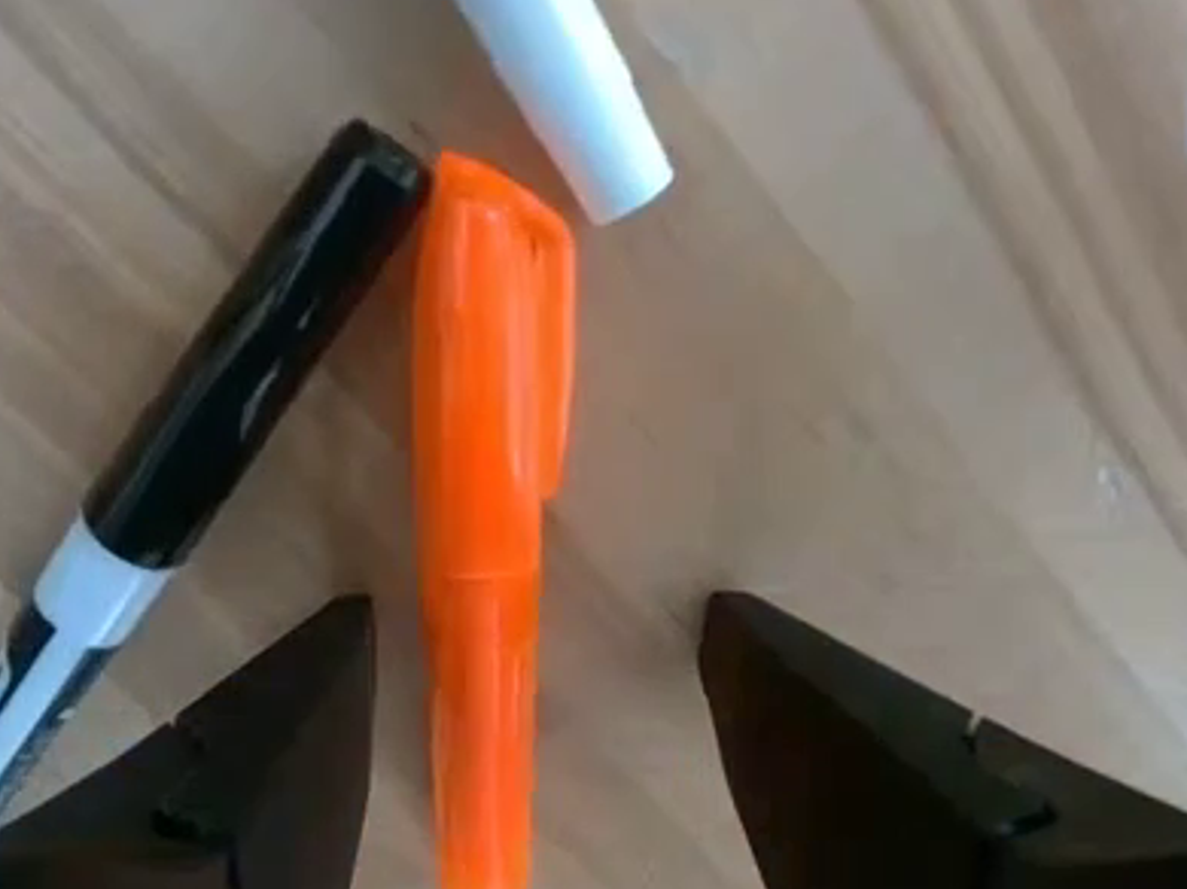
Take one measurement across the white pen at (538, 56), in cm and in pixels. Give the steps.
True span: about 1.0 cm
Edges: (501, 78), (604, 19)
Span in the image = sqrt((604 - 501)^2 + (78 - 19)^2) = 119 px
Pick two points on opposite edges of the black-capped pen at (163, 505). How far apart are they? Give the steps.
True span: about 1.1 cm
Edges: (107, 466), (202, 532)
Span in the image = sqrt((202 - 107)^2 + (532 - 466)^2) = 116 px
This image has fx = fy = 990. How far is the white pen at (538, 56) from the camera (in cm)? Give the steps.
Depth = focal length * true span / span in the image = 990 * 1.0 / 119 = 8.3 cm
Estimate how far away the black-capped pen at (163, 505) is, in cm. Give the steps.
Depth = focal length * true span / span in the image = 990 * 1.1 / 116 = 9.4 cm
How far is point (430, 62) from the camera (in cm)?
9.3
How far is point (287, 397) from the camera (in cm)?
9.6
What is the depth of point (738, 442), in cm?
10.5
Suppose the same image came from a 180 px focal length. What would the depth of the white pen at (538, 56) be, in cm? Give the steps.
Depth = focal length * true span / span in the image = 180 * 1.0 / 119 = 1.5 cm
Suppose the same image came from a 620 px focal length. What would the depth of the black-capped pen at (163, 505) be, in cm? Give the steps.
Depth = focal length * true span / span in the image = 620 * 1.1 / 116 = 5.9 cm
